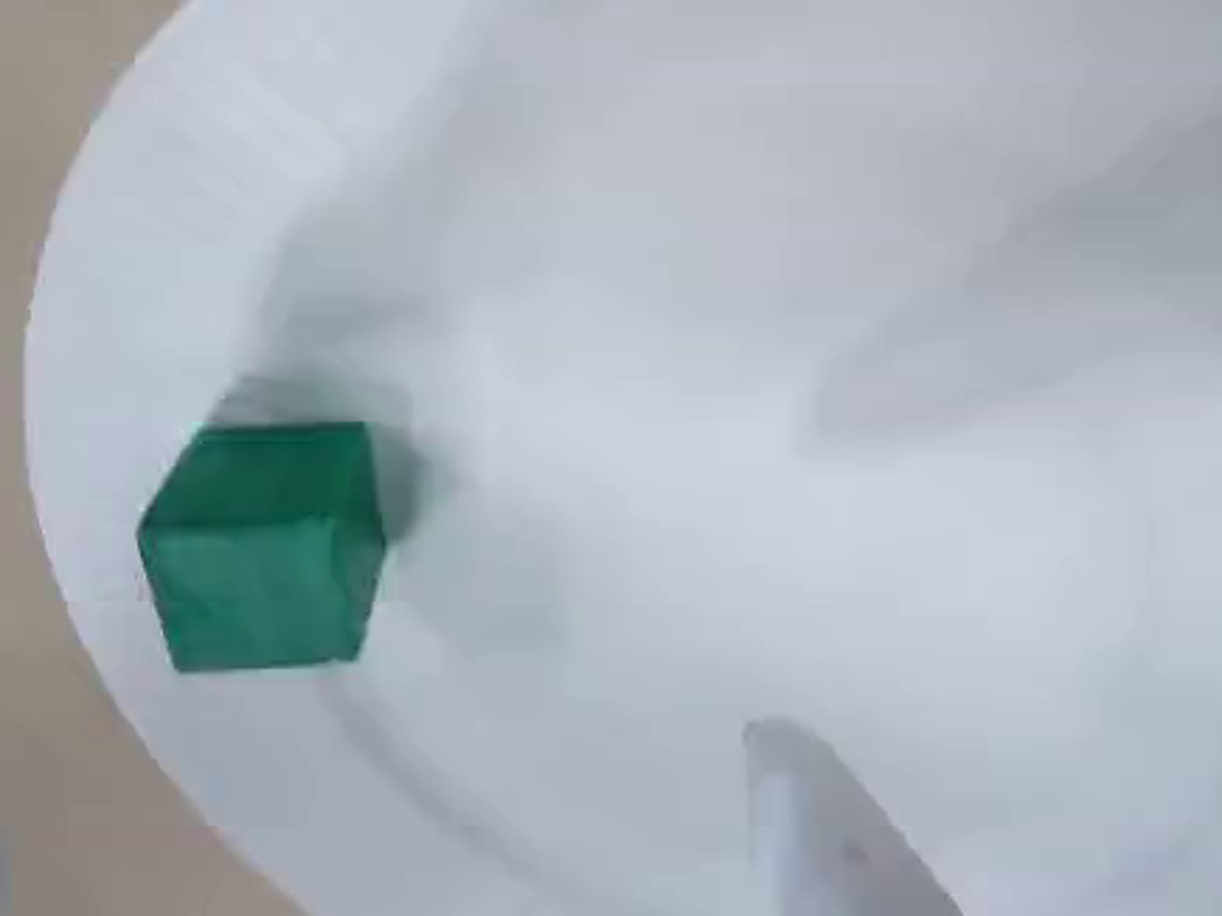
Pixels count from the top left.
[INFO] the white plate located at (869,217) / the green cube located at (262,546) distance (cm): 6.5
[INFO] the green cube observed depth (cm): 9.5
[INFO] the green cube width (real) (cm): 2.8
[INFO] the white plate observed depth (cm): 8.9
